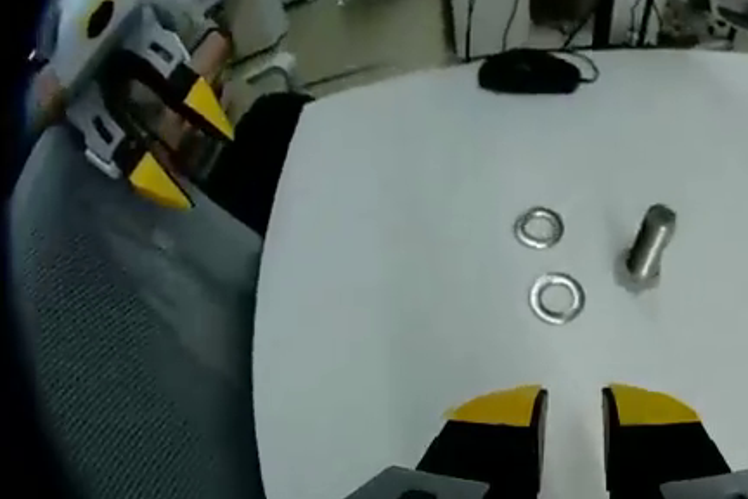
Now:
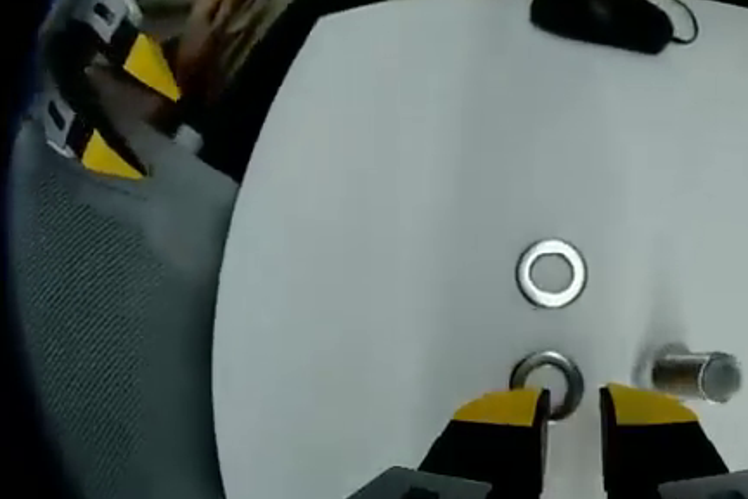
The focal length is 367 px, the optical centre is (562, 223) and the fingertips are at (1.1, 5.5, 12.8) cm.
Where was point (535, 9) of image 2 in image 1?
[482, 77]
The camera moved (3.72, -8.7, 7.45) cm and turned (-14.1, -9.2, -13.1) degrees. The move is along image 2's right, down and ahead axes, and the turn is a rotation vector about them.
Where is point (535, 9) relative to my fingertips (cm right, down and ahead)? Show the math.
In image 1: (482, 77)
Lens distortion: too large to triangulate
Depth by eye ≈ 25.7 cm
Right of the camera ≈ -2.1 cm
Down from the camera ≈ -17.1 cm
Offset = (right, down, depth) − fingertips = (-2.1, -17.1, 25.7) − (1.1, 5.5, 12.8) = (-3.2, -22.6, 12.9) cm
Between the fingers? no
